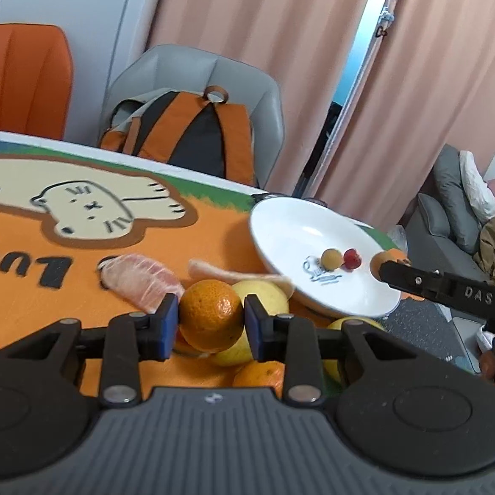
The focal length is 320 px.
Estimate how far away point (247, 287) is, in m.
0.23
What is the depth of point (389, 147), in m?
1.55
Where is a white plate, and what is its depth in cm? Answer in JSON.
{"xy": [291, 232], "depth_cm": 40.2}
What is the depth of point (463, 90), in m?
1.32
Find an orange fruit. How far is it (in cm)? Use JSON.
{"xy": [211, 310], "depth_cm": 13.2}
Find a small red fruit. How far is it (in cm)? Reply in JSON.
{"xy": [353, 260], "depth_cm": 37.7}
